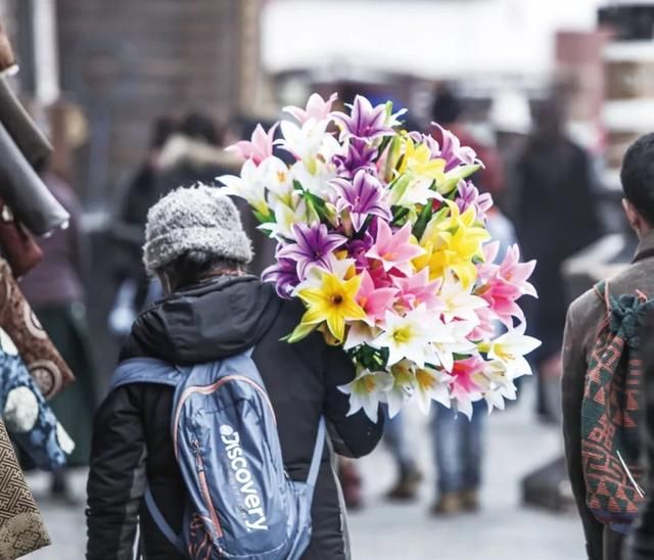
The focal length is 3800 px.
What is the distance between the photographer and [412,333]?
8945 mm

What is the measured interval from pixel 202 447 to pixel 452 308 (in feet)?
2.69

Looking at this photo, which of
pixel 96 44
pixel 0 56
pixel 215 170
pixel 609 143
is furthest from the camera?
pixel 96 44

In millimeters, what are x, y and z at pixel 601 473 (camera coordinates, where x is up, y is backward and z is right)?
(-467, -9164, 662)

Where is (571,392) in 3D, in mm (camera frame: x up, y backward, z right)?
(-285, -9594, 618)

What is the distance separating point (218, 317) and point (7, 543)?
0.73 metres

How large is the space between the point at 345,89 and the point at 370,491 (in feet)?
8.29

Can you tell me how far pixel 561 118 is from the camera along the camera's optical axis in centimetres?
2319

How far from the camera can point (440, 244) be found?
363 inches

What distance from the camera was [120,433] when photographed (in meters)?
8.90

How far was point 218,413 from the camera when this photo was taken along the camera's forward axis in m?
8.70

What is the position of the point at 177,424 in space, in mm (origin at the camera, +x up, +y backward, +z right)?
(-331, -8695, -343)

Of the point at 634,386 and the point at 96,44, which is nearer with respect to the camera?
the point at 634,386

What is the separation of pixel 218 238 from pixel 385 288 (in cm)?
47

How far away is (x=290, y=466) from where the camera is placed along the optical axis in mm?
8930

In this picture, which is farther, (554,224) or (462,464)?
(554,224)

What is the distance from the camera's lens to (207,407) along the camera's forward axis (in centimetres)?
870

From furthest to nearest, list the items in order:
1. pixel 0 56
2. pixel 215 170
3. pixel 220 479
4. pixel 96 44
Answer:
1. pixel 96 44
2. pixel 215 170
3. pixel 0 56
4. pixel 220 479

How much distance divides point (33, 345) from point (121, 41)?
56.4 ft

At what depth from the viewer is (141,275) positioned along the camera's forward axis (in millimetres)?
18312

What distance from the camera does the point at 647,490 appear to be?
22.5 ft

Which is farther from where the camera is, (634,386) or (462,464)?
(462,464)

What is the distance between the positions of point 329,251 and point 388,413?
440mm
